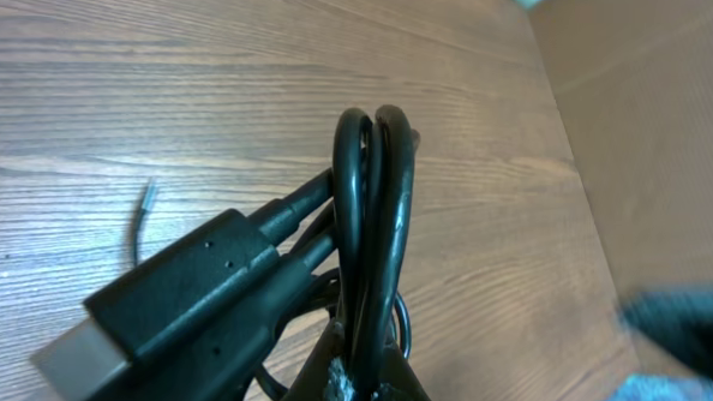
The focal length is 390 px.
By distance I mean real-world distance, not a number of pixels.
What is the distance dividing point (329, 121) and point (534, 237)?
41.0cm

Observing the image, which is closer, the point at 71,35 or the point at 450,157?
the point at 71,35

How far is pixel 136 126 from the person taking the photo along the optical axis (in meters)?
0.34

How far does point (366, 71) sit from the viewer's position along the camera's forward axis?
0.52 meters

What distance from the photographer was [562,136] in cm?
81.2

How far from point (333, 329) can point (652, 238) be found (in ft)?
2.76

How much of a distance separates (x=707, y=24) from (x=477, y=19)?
14.71 inches

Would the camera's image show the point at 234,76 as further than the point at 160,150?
Yes

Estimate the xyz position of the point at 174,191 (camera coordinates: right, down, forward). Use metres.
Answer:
(-0.158, -0.008, 0.341)

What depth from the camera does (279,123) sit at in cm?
42.1

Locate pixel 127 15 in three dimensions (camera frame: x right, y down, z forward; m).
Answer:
(-0.209, -0.170, 0.359)

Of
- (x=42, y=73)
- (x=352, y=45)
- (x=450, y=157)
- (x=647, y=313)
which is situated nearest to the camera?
(x=647, y=313)

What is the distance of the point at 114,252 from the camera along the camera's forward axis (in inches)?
11.97

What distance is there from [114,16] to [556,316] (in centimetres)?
70.2

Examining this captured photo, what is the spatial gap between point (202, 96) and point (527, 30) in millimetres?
764

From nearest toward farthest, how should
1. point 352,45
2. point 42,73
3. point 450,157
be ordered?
1. point 42,73
2. point 352,45
3. point 450,157

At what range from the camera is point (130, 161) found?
0.33 m

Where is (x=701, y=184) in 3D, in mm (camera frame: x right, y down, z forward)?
(593, -28, 650)

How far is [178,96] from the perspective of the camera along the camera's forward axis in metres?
0.37

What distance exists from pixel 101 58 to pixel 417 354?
42.8 centimetres

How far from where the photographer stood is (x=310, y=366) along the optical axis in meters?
0.07

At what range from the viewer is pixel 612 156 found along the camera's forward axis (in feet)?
2.49

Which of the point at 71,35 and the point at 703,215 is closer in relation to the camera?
the point at 71,35
